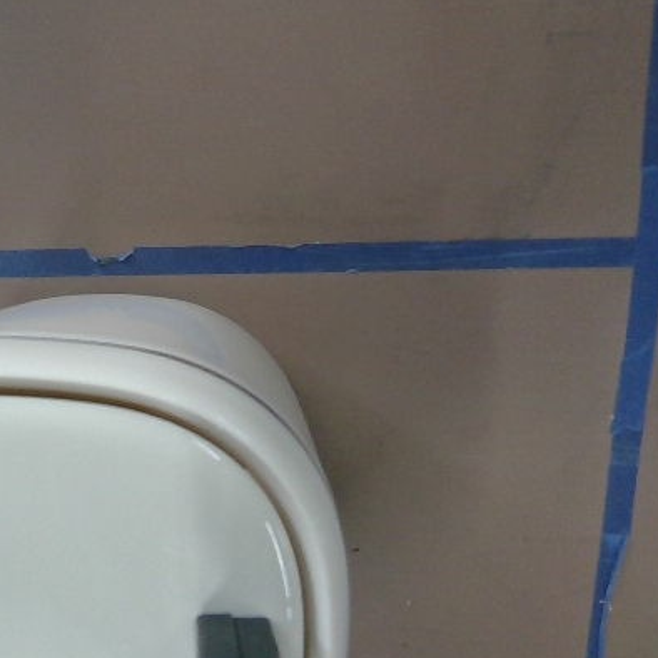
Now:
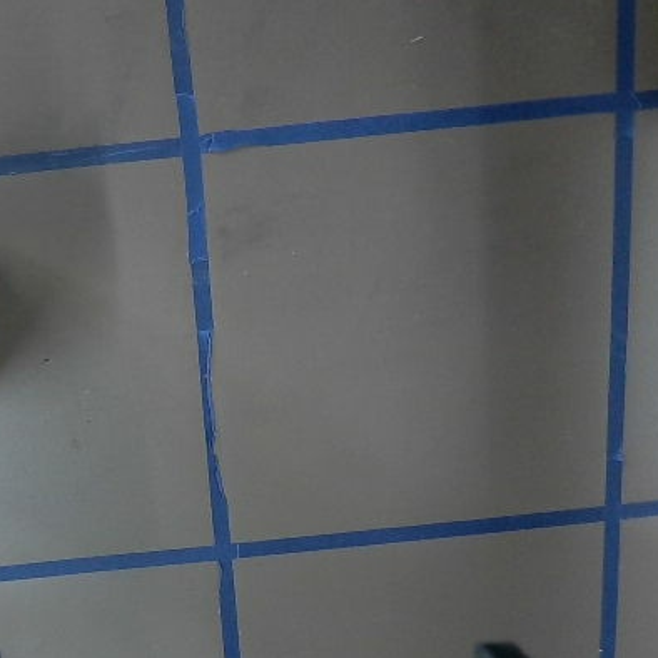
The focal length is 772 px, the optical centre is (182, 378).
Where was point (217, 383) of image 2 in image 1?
[618, 614]
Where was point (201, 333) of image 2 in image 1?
[608, 538]
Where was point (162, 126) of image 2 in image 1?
[610, 216]
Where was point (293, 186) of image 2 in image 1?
out of view
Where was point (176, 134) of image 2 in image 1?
[630, 231]
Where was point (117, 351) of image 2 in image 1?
[469, 551]
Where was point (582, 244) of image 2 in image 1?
out of view
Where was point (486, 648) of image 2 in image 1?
on the gripper
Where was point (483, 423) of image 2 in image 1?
out of view
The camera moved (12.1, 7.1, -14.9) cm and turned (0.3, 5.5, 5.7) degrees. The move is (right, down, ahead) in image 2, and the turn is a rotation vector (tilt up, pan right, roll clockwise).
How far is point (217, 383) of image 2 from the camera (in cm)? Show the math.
Match in image 1: (618, 614)
Lens distortion: small
Without the rotation = (618, 614) rotated by (-0.3, -5.5, -5.7) degrees = (546, 568)
Parallax in x = 546 - 217 = 329 px
Pixels from centre = 546 - 182 = 364 px
Depth = (focal length * move right - pixels from centre * move ahead) / parallax = (772 * 12.1 - 364 * (-14.9)) / 329 = (9341.2 - (-5423.6)) / 329 = 14764.8 / 329 = 44.9 cm
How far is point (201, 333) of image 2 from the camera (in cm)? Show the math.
Match in image 1: (608, 538)
Lens distortion: small
Without the rotation = (608, 538) rotated by (-0.3, -5.5, -5.7) degrees = (529, 497)
Parallax in x = 529 - 201 = 328 px
Pixels from centre = 529 - 182 = 347 px
Depth = (focal length * move right - pixels from centre * move ahead) / parallax = (772 * 12.1 - 347 * (-14.9)) / 328 = (9341.2 - (-5170.3)) / 328 = 14511.5 / 328 = 44.2 cm
